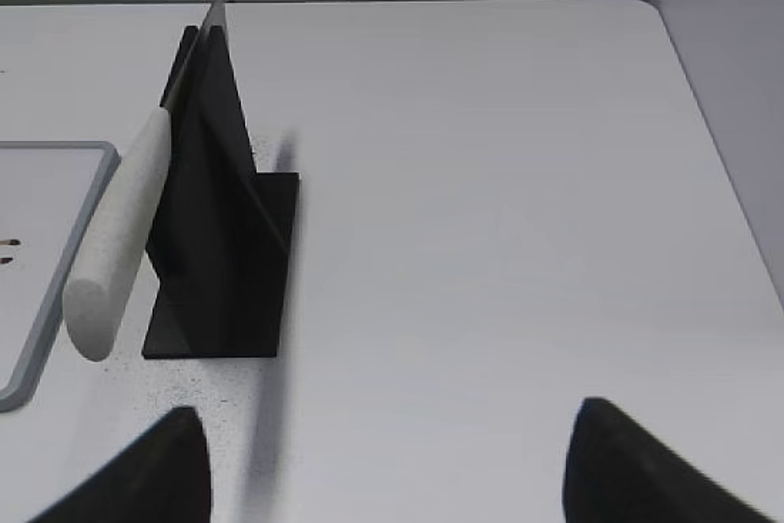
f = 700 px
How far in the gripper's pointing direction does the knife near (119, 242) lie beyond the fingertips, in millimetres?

158 millimetres.

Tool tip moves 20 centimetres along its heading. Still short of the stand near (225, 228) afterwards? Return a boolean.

True

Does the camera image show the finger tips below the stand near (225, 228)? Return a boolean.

True.

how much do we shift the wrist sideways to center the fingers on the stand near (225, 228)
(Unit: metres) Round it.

Left: 0.09 metres.

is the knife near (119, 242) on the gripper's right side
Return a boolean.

False

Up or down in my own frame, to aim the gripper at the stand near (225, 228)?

Down.

